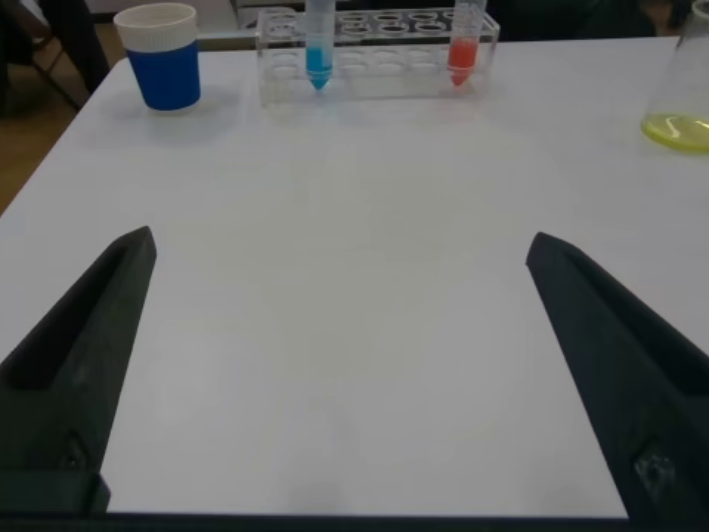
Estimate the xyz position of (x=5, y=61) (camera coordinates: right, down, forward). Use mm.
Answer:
(-1465, -861, 1831)

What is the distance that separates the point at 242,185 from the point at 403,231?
14.0 cm

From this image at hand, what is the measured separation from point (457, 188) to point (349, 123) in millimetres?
140

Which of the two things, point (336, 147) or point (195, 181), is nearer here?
point (195, 181)

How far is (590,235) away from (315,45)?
0.994 ft

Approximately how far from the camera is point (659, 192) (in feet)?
1.329

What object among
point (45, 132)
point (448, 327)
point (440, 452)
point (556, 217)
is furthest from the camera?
point (45, 132)

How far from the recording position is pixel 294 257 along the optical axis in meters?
0.331

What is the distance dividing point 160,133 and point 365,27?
0.825 feet

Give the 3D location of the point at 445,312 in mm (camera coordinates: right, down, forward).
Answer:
(55, 29, 303)

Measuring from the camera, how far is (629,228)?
372 millimetres

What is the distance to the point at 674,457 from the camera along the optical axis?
8.4 centimetres

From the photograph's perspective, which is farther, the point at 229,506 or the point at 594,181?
the point at 594,181

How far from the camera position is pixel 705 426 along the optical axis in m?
0.080

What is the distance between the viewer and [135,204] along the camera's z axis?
0.367 m

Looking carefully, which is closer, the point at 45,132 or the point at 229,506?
the point at 229,506

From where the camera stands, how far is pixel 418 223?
365 millimetres

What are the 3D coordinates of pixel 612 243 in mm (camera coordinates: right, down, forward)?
(180, -16, 358)

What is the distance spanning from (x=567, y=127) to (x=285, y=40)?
0.297 meters

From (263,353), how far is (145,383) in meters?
0.068

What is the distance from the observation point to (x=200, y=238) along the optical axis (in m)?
0.341

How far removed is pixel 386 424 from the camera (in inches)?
9.71

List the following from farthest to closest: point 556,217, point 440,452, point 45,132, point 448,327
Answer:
point 45,132 → point 556,217 → point 448,327 → point 440,452
